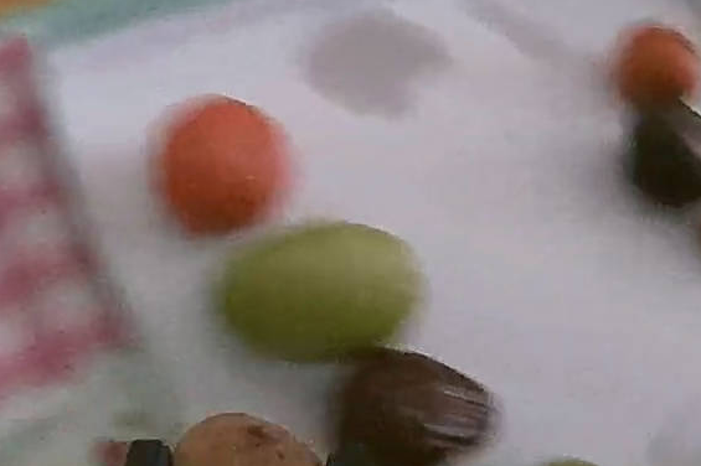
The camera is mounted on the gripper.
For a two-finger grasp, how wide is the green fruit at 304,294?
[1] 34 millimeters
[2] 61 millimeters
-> 1
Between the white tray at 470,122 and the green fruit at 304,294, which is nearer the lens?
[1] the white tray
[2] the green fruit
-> 2
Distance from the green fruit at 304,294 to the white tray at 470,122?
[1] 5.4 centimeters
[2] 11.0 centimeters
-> 2
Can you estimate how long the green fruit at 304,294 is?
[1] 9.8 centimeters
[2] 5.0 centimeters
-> 2
